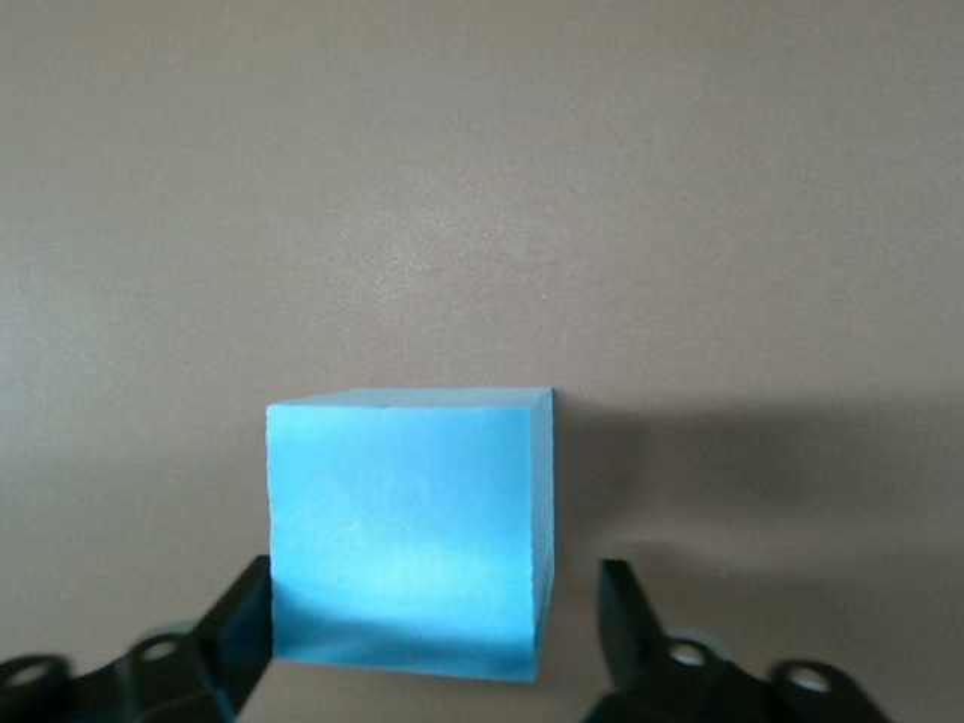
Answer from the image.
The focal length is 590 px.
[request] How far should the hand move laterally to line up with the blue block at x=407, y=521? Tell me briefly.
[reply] Estimate: 0.6 cm left.
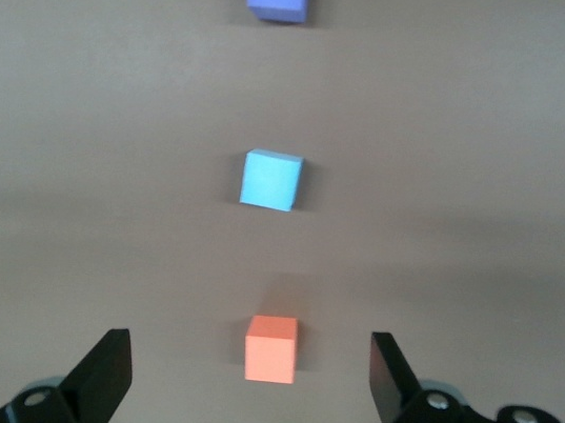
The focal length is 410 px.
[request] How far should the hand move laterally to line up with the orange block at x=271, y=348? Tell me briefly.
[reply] Estimate: 0.2 cm right.
